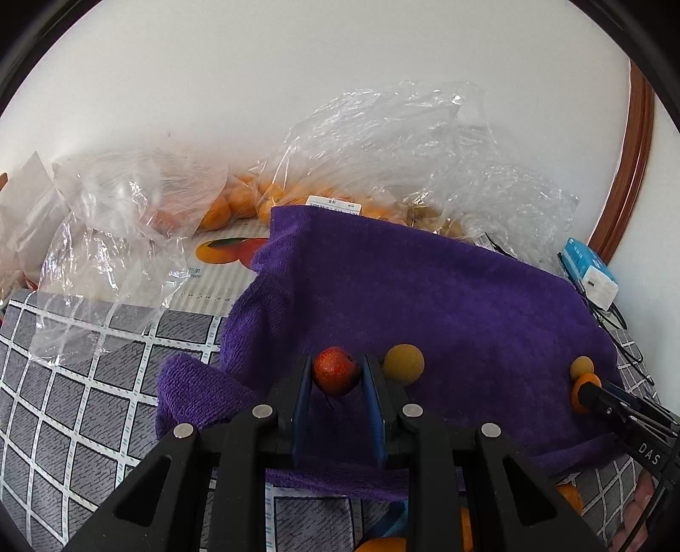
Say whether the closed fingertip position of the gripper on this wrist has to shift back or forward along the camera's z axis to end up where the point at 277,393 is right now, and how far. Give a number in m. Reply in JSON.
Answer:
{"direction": "back", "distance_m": 0.043}

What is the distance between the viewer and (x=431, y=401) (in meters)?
0.139

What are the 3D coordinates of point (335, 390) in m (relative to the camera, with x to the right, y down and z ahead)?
(0.000, 0.041, 0.107)

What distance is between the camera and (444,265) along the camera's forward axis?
23.2cm

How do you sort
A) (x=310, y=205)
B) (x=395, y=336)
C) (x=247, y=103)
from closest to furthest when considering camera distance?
(x=395, y=336)
(x=310, y=205)
(x=247, y=103)

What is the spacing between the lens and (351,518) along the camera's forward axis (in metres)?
0.089

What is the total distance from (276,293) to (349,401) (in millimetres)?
71

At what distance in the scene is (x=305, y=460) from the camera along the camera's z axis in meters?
0.081

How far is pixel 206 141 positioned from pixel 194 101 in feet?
0.216

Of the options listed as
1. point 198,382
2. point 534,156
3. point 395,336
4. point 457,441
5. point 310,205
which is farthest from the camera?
point 534,156

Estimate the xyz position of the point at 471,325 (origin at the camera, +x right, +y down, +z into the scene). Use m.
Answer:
(0.111, 0.025, 0.192)

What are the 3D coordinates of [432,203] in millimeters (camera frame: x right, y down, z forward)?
(113, -108, 280)

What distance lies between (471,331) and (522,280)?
0.113m

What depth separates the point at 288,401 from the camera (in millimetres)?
83

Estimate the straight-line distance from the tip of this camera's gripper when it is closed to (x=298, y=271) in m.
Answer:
0.071

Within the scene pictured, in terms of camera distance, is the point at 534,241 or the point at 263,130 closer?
the point at 263,130

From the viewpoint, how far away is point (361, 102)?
216mm

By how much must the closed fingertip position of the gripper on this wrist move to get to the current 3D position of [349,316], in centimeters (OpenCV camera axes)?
(1.0, -1.9, 5.1)

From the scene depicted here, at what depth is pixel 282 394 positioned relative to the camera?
0.286ft

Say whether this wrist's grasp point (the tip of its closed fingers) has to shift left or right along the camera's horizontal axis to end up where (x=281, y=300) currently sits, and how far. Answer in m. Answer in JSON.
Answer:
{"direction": "left", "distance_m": 0.030}

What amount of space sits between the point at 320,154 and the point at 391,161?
0.083 metres

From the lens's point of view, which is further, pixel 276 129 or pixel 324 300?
pixel 276 129

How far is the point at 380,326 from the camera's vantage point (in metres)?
0.179

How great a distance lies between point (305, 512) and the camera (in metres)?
0.089

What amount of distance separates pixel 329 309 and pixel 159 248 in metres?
0.137

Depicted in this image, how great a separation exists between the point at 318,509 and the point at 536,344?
22.4 centimetres
